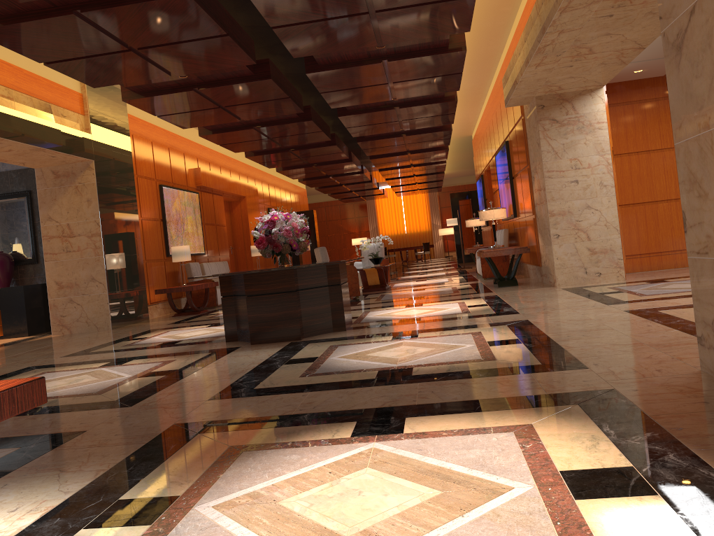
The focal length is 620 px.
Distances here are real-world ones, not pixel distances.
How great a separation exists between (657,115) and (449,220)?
785cm

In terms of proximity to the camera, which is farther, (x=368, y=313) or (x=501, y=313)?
(x=368, y=313)

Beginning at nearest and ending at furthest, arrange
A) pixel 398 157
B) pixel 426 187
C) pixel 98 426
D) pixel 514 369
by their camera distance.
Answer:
pixel 98 426 < pixel 514 369 < pixel 398 157 < pixel 426 187

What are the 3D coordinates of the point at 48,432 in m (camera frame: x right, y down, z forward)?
(-1.73, 0.92, 3.52)

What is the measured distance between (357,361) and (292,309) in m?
1.68

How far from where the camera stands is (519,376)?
11.8ft

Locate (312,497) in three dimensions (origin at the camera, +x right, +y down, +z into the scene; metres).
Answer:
(-0.15, 0.78, 2.15)

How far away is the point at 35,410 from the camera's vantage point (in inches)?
164

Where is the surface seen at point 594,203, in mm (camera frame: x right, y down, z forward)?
(3343, -913, 8711)

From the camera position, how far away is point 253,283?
6.22 metres

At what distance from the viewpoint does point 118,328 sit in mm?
10114

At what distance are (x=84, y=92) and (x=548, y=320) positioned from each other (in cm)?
815

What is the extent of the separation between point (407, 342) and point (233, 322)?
7.31ft

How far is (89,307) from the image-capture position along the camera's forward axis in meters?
10.0

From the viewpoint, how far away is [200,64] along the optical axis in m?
7.44

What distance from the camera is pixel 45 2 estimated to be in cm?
554

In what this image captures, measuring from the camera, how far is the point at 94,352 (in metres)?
7.14

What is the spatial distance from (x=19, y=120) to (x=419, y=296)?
6228 mm

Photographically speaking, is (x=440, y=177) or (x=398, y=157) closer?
(x=398, y=157)

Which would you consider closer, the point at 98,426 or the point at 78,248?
the point at 98,426

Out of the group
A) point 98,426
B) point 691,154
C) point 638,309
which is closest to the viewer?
point 691,154

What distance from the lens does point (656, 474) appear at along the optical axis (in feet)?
6.61

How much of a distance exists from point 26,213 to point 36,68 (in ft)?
11.1
